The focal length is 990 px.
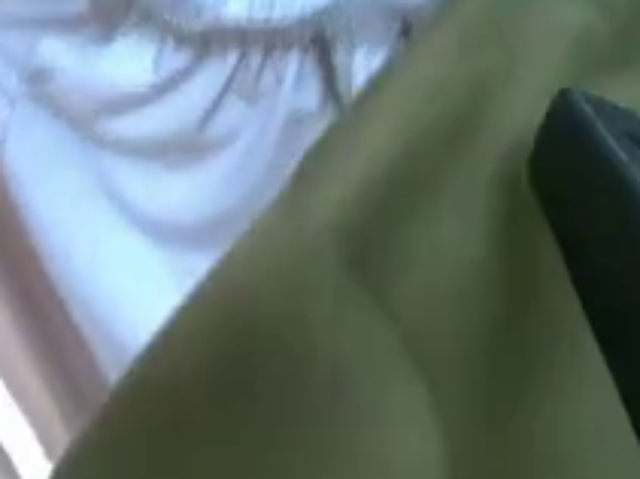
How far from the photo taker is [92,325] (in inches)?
30.90

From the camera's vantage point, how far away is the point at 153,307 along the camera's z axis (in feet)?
2.47

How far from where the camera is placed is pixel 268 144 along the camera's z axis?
2.058ft

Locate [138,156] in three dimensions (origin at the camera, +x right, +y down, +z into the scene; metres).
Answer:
(-0.128, -0.058, 0.682)

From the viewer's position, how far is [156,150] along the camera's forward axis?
0.67 metres

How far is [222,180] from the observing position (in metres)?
0.67

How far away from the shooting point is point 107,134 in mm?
674

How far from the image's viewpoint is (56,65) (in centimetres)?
65.0

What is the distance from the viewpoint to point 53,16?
2.035 ft

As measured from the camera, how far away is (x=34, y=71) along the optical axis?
2.188 feet
